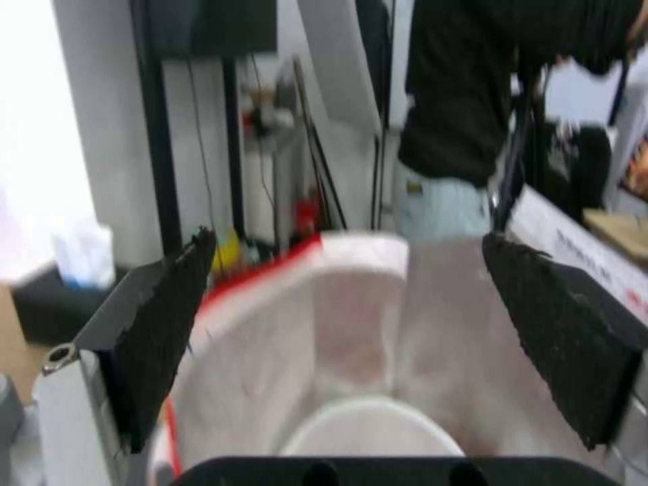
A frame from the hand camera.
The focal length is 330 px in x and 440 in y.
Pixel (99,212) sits 753 mm from the camera.
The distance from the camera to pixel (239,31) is 1022 mm.
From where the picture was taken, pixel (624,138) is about 2097 mm away.
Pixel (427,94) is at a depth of 1002 mm.
